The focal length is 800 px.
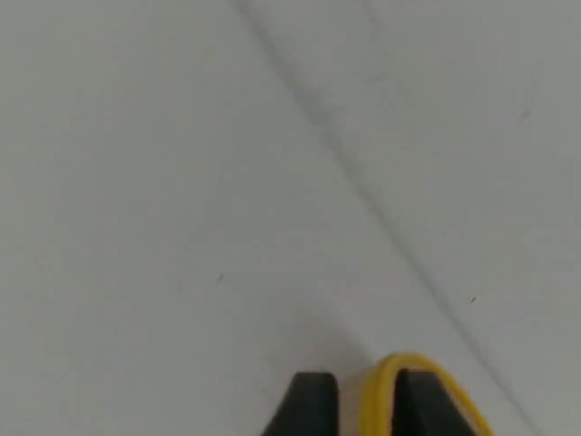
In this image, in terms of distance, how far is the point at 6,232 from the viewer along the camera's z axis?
0.405 metres

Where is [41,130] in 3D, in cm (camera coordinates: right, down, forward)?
(-14.3, -5.0, 47.2)

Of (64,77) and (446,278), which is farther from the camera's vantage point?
(446,278)

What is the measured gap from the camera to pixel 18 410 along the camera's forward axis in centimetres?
35.4

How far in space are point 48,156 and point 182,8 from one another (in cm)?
15.1

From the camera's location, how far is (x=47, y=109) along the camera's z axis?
0.488 metres

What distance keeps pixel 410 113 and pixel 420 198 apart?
0.206 ft

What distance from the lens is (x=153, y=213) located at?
525 mm

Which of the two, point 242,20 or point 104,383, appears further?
point 242,20

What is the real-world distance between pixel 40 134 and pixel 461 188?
0.281 m

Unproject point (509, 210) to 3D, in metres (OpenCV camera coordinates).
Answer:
(0.155, -0.005, 0.560)

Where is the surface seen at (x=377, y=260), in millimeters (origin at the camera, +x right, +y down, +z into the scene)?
(65, 32, 594)

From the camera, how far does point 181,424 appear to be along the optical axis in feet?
1.425

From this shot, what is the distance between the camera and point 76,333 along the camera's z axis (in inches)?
16.07

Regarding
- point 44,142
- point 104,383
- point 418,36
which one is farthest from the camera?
point 418,36

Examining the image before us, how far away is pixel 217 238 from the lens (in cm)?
56.3

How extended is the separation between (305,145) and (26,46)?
19.6 cm

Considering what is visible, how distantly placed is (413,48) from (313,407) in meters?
0.464

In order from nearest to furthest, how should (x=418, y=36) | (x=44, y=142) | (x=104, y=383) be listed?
(x=104, y=383) → (x=44, y=142) → (x=418, y=36)

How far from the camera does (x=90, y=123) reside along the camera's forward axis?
51.7 centimetres

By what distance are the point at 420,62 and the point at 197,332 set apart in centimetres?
23.2

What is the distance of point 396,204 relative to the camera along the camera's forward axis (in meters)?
0.579
